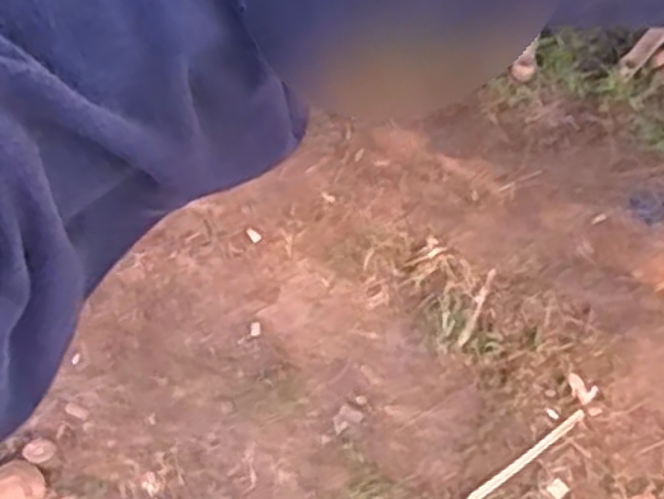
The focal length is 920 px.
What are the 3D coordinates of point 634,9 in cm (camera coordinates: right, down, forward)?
(9.9, -7.8, 30.9)

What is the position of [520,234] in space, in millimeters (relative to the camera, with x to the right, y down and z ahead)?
(366, -28, 1795)

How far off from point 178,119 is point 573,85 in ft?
5.93

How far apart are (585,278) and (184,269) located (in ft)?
2.54

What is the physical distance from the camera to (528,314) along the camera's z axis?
173.9 centimetres

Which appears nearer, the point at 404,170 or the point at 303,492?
the point at 303,492

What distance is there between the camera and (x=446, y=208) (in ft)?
5.97

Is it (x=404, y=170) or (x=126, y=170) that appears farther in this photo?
(x=404, y=170)

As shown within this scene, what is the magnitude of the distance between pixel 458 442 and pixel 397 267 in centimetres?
35.3

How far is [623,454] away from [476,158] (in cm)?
63.9

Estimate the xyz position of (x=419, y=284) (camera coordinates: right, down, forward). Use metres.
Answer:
(0.165, 0.067, 1.743)

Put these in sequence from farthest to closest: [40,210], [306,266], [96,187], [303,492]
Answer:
[306,266] > [303,492] > [96,187] > [40,210]

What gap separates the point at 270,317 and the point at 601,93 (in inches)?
32.73

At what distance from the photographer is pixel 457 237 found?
179.1 centimetres

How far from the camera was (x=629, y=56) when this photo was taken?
6.336 feet

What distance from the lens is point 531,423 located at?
1.63 m

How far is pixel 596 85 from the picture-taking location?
6.361ft

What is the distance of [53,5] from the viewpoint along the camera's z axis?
0.22 metres

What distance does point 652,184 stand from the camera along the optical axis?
183.0 centimetres

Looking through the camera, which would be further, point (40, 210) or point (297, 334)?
point (297, 334)

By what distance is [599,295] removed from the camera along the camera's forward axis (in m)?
1.77

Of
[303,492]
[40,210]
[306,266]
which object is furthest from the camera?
[306,266]

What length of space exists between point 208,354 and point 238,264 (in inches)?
7.44
